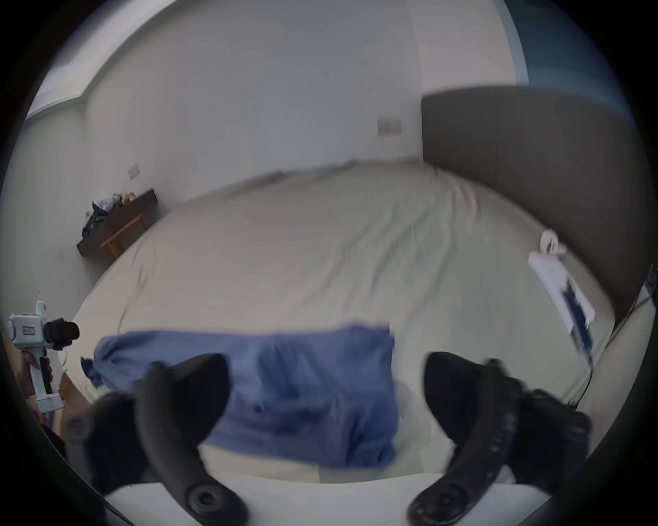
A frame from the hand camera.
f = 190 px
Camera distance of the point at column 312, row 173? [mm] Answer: The depth is 1123 millimeters.
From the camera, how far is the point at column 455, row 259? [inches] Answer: I'd estimate 14.0 inches.
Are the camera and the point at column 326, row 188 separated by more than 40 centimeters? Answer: yes
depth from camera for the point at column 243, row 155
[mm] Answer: Its depth is about 1167 millimeters.
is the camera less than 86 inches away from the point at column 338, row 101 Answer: yes
